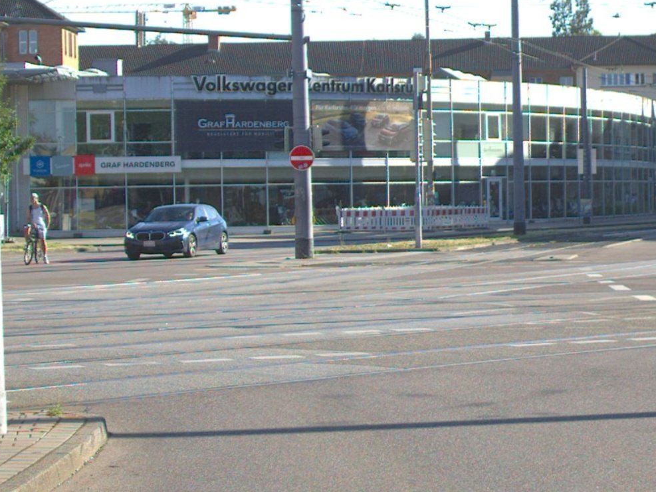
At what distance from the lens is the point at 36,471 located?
12.1 m

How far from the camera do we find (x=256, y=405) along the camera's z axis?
16975 mm

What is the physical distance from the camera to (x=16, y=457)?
41.5 ft

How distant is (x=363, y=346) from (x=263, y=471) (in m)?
10.2

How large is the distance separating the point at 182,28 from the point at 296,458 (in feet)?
140

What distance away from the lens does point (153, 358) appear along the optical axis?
22.2 meters

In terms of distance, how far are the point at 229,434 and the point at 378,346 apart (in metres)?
8.41

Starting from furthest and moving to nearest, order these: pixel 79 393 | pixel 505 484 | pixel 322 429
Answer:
pixel 79 393
pixel 322 429
pixel 505 484

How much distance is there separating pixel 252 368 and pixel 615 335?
220 inches

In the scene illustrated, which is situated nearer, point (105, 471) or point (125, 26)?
point (105, 471)

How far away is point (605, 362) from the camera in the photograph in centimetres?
2053

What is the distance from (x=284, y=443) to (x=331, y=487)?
7.37 feet

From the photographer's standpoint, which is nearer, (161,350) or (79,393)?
(79,393)

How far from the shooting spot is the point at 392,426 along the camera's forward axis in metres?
15.6

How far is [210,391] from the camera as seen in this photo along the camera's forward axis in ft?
59.2

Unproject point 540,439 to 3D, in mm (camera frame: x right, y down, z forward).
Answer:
(1394, 1260, 14900)

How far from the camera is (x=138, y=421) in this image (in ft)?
51.7

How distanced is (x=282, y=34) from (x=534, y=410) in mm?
38970

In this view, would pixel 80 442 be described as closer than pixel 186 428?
Yes

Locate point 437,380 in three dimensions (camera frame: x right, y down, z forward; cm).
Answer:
(92, 112, 1909)

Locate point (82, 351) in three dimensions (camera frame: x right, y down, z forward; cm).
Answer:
(-248, 105, 2309)

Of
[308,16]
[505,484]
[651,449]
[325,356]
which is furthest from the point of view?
[308,16]

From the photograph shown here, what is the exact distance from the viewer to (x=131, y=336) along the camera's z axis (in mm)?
25229
